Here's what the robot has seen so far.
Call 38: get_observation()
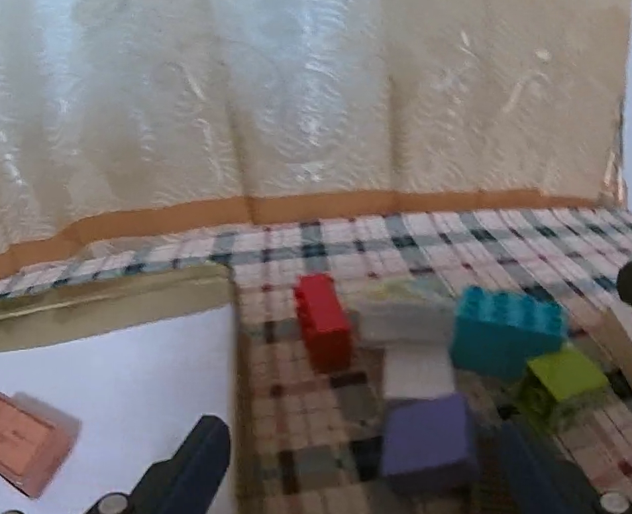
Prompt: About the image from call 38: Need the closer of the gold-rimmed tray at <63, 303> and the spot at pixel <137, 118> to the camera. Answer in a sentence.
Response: The gold-rimmed tray at <63, 303> is nearer.

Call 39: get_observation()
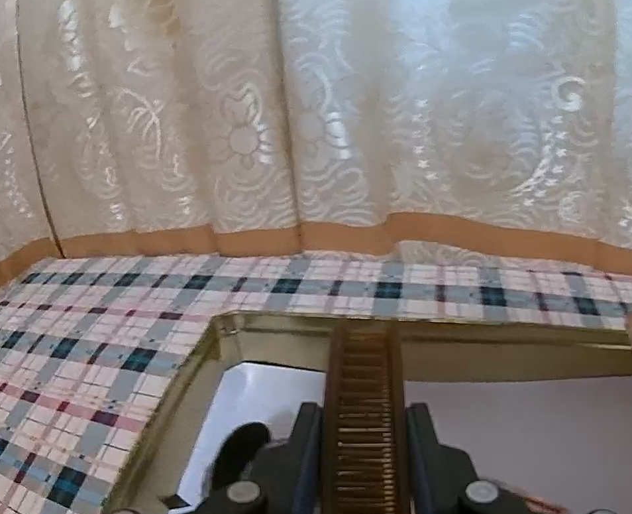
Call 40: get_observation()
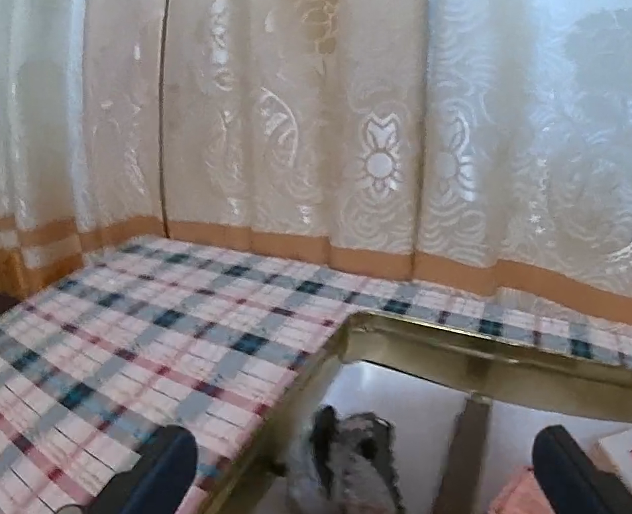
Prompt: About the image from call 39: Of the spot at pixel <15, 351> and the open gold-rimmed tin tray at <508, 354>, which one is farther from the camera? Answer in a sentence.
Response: The spot at pixel <15, 351> sits farther back.

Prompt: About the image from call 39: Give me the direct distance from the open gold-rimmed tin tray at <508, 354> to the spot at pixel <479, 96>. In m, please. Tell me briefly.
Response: About 0.210 m.

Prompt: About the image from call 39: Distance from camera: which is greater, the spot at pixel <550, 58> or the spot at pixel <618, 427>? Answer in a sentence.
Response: The spot at pixel <550, 58> is further.

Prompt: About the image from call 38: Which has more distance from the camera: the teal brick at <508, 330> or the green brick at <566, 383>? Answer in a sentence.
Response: I'd go with the teal brick.

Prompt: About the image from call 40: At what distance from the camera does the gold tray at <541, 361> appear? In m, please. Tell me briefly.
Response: About 0.207 m from the camera.

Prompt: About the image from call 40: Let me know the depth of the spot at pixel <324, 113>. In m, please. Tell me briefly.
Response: 0.370 m or so.

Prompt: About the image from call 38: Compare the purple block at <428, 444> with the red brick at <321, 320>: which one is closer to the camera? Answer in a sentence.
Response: Pretty sure it's the purple block.

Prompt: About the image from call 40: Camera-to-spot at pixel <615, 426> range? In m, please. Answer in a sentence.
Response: It's roughly 0.188 m from the lens.

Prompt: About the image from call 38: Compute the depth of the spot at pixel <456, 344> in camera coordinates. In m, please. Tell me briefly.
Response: Roughly 0.211 m from the viewpoint.

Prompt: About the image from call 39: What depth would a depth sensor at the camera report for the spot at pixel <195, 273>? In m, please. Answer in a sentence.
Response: The depth is 0.373 m.

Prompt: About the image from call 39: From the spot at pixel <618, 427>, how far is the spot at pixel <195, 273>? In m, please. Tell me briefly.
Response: Roughly 0.359 m.

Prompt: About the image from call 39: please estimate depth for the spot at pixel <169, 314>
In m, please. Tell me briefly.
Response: Looks like 0.316 m.

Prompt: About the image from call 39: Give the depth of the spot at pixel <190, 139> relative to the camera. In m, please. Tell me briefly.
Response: 0.347 m.

